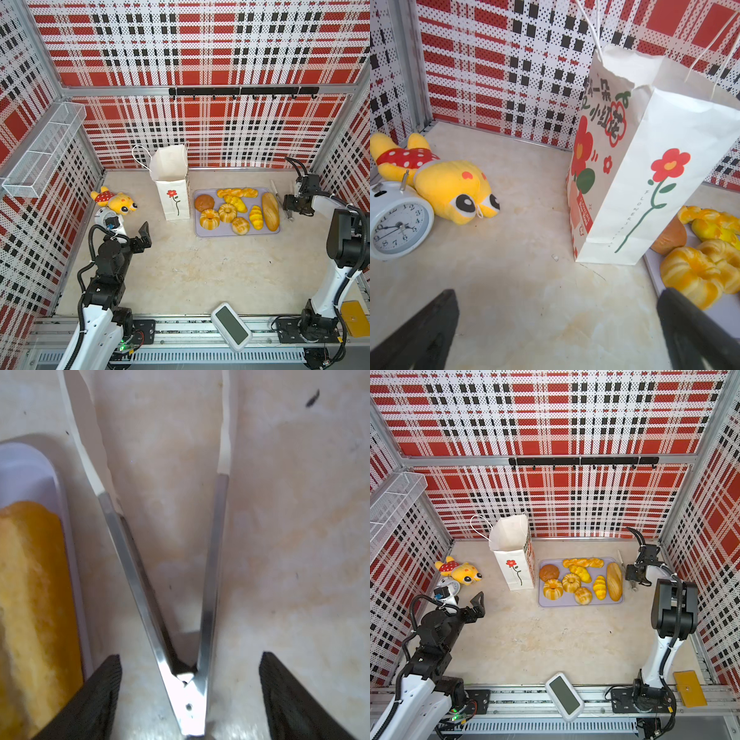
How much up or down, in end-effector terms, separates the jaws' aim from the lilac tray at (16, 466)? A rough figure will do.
7 centimetres up

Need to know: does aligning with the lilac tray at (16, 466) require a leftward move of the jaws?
yes

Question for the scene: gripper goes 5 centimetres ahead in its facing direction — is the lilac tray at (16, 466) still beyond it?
yes

